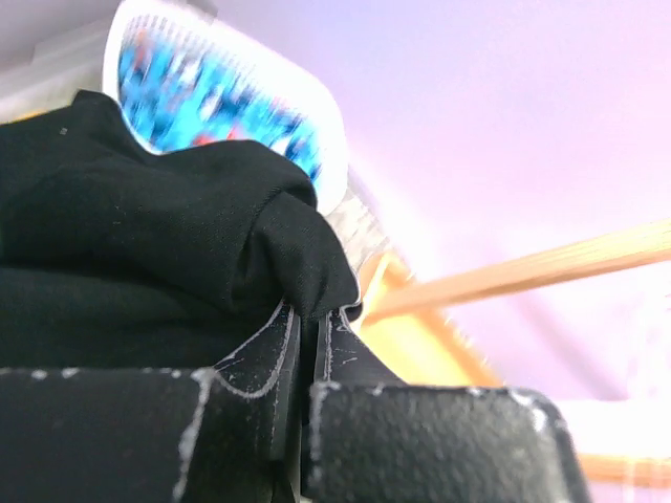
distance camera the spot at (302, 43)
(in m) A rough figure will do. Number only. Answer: 0.68
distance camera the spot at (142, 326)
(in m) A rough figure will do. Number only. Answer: 0.14
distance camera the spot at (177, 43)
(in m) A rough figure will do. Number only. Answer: 0.56
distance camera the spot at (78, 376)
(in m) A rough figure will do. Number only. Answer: 0.03
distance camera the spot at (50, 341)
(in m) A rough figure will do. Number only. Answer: 0.13
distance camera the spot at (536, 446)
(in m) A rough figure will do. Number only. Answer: 0.03
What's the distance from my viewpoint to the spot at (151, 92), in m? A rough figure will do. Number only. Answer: 0.52
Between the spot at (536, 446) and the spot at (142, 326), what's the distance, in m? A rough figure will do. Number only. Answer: 0.14
